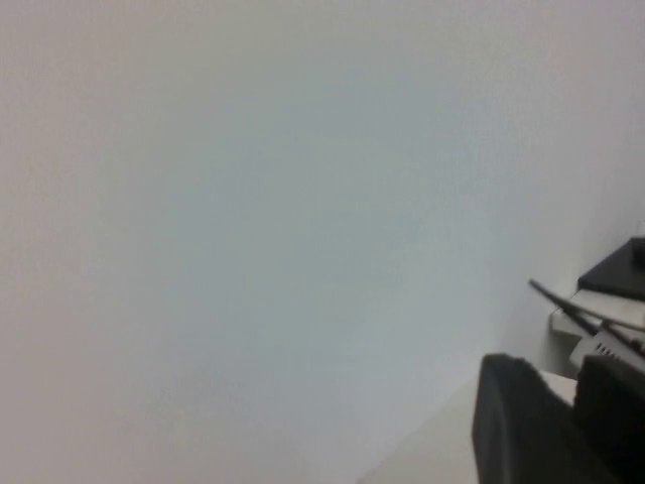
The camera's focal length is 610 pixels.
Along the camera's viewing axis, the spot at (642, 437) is 3.6 inches out.
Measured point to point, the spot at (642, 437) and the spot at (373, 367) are 26.6 inches apart.
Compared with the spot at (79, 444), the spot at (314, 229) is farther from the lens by 5.4 inches.
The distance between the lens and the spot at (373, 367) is 29.8 inches.
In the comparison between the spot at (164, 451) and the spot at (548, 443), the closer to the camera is the spot at (548, 443).
